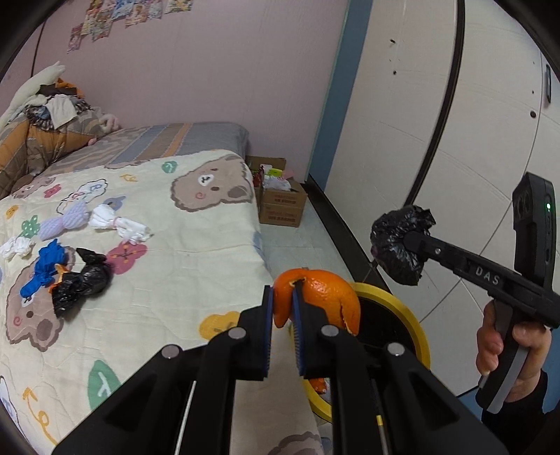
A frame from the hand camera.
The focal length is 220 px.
[request] Tell me: the spot at x=168, y=283 or the spot at x=434, y=312, which is nearer the camera?
A: the spot at x=168, y=283
B: the spot at x=434, y=312
[reply] A
[request] Tell me how far into the scene the spot at x=232, y=323 sits, measured from the camera.
A: 245 mm
B: 497 mm
[reply] A
[request] camera to the spot at x=327, y=177 distance pls
A: 1496 mm
B: 9171 mm
C: 5010 mm
D: 2737 mm
[reply] A
[request] Which has the larger distance to the camera, the spot at x=262, y=389 or the spot at x=408, y=183?
A: the spot at x=408, y=183
B: the spot at x=262, y=389
[reply] A
